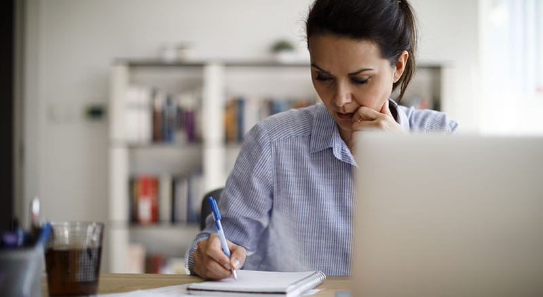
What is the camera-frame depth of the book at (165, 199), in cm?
365.2
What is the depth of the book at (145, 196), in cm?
365.0
